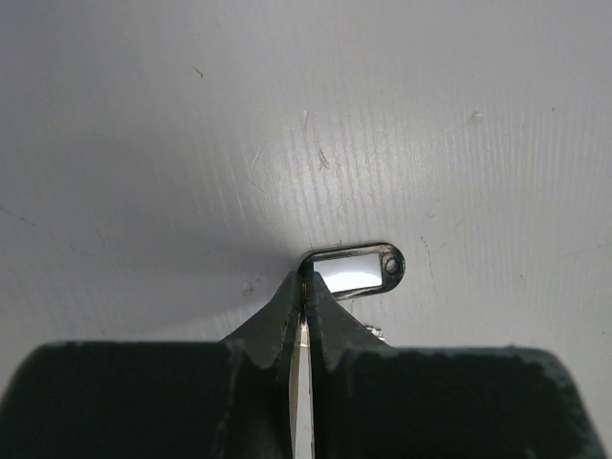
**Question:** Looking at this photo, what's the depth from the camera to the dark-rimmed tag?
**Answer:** 15.9 centimetres

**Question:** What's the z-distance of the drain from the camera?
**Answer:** not visible

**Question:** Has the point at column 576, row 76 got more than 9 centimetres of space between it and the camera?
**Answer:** yes

